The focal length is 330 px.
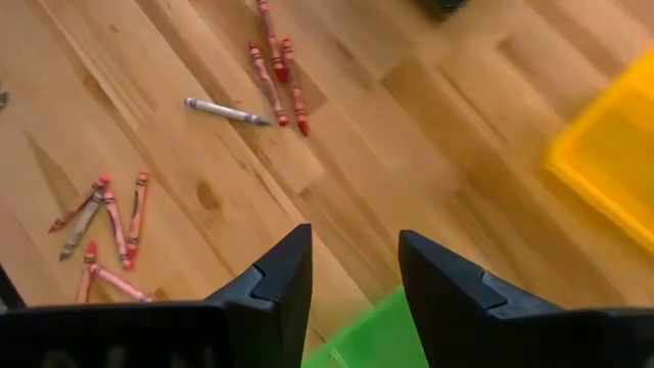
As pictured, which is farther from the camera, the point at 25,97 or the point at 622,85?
the point at 25,97

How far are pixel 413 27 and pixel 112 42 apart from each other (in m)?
0.314

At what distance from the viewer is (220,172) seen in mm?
327

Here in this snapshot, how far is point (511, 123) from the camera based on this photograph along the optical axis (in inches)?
10.92

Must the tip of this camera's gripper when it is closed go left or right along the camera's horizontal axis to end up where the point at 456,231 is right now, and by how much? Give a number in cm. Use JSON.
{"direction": "right", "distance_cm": 9.5}

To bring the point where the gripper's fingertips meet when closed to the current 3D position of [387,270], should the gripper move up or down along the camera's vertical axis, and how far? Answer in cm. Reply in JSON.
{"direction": "down", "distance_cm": 5.8}

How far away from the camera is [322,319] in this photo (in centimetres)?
30.5

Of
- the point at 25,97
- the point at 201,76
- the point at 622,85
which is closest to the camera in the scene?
the point at 622,85

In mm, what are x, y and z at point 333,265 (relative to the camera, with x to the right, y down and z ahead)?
(0, 74, 304)

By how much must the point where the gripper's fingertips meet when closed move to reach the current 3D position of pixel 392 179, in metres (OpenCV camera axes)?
(0.042, -0.023, 0.186)

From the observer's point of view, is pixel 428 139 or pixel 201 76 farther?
pixel 201 76

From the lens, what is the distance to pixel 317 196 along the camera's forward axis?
30.8 centimetres

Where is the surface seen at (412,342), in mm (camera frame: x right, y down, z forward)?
(68, 138, 286)

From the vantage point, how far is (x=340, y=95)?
1.002 feet

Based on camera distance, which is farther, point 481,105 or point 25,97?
point 25,97

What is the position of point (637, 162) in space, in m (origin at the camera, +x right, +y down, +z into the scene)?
(0.238, -0.018, 0.257)

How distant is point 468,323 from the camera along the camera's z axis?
0.065 m

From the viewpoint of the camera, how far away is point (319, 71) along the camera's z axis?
310mm

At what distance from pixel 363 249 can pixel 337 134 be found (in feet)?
0.353

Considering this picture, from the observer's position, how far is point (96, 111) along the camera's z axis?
35.5 centimetres

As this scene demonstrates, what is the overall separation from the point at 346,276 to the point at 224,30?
0.879 feet

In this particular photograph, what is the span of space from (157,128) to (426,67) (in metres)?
0.272

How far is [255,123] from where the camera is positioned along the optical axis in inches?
12.50

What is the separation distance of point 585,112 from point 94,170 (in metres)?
0.472

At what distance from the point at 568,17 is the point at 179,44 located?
35.8cm

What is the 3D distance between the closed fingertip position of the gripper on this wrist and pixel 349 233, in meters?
0.194

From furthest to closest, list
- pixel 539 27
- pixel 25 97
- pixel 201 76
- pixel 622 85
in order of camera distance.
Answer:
pixel 25 97
pixel 201 76
pixel 539 27
pixel 622 85
